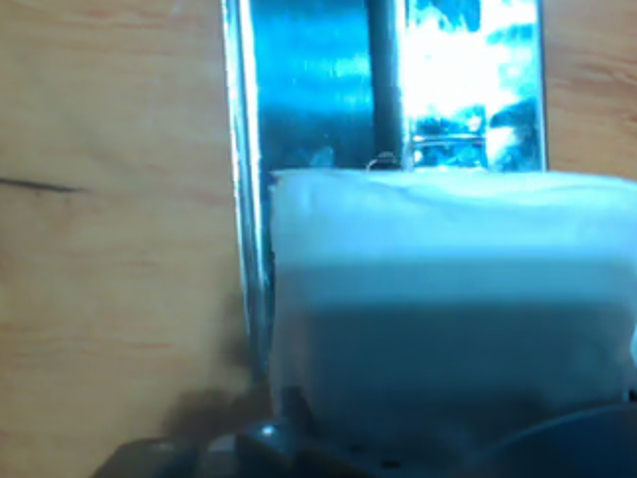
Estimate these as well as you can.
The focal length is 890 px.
Please compute the straight-line distance between the surface at column 57, row 119 and the surface at column 289, row 83.
Options: 77 millimeters | 126 millimeters
Answer:
77 millimeters
distance from camera to the surface at column 565, row 71?
Options: 612 millimeters | 140 millimeters | 293 millimeters
Answer:
293 millimeters
Quick one: depth of the surface at column 57, row 119?
Options: 159 millimeters | 289 millimeters
Answer:
289 millimeters
Find the depth of the surface at column 38, row 380.
Options: 142 millimeters | 615 millimeters | 68 millimeters | 295 millimeters
Answer:
295 millimeters
Please report the distance between the lens and the surface at column 77, row 148.
Options: 203 millimeters | 290 millimeters
Answer:
290 millimeters
So how far is the surface at column 77, row 148 from the surface at column 148, row 44?
Options: 84 millimeters | 41 millimeters
Answer:
41 millimeters
